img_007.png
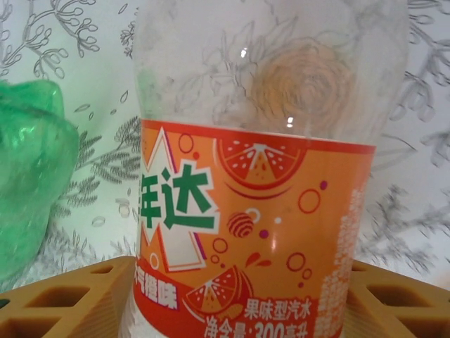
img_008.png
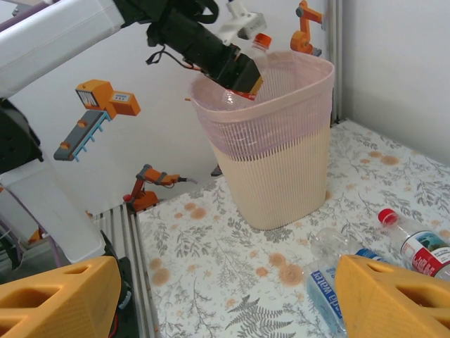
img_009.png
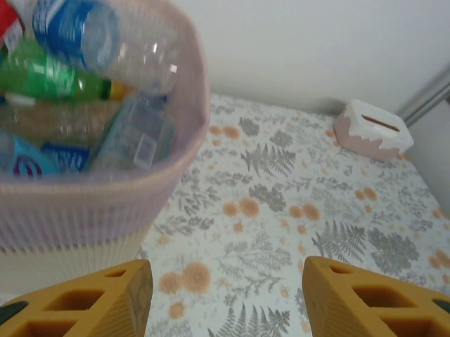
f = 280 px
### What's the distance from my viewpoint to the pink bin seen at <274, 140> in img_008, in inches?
Its depth is about 17.6 inches.

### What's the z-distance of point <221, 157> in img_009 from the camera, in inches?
Somewhere near 23.3 inches.

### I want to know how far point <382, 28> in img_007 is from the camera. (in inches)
The depth is 3.9 inches.

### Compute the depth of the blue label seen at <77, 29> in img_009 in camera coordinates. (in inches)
About 9.3 inches.

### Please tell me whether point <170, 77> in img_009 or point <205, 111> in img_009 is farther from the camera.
My answer is point <170, 77> in img_009.

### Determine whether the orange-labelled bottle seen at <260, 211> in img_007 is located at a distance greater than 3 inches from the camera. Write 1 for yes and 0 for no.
0

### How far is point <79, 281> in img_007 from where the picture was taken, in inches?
It's roughly 2.9 inches from the lens.

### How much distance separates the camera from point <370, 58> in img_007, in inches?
4.0 inches from the camera.

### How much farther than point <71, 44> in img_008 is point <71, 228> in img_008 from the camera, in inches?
Just about 3.3 inches.

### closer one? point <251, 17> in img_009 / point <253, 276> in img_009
Closer: point <253, 276> in img_009

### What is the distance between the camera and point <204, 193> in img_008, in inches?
About 30.1 inches.

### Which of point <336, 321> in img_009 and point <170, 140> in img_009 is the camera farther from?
point <170, 140> in img_009

